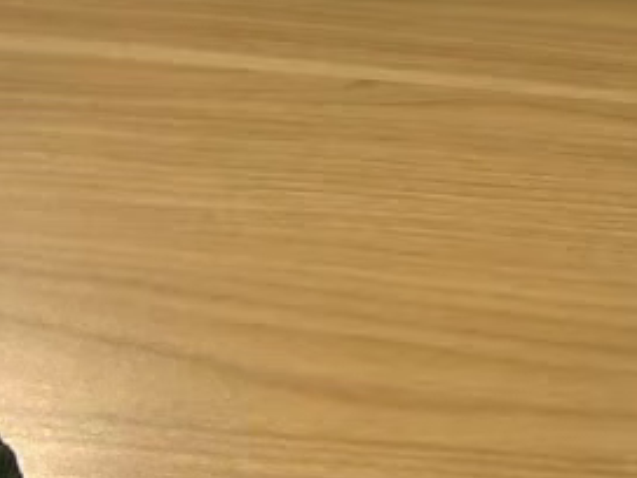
Please identify which of the spot at x=537, y=434 and the spot at x=509, y=294 is nearest the camera.
The spot at x=537, y=434 sits closer.
Please identify which of the spot at x=113, y=172 and the spot at x=350, y=319 is nearest the camera.
The spot at x=350, y=319 sits closer.
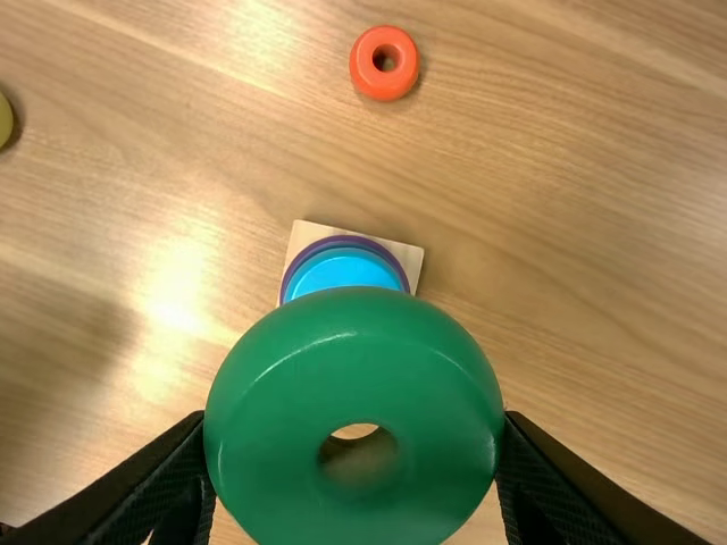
Please identify which of the spot at x=301, y=371 and the spot at x=184, y=242 is nearest the camera.
The spot at x=301, y=371 sits closer.
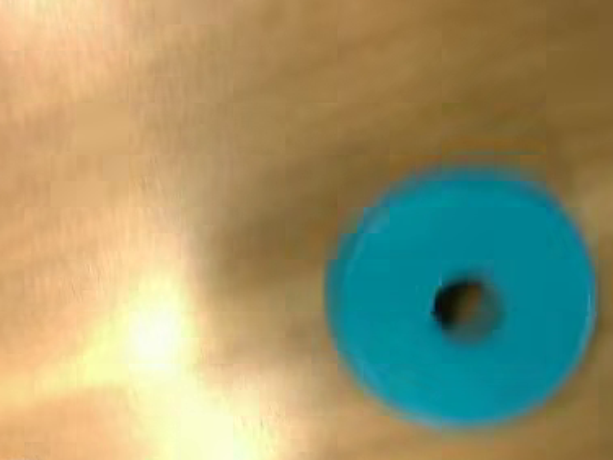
Please identify which of the spot at x=512, y=433 and the spot at x=424, y=268 is nearest the camera.
The spot at x=424, y=268 sits closer.
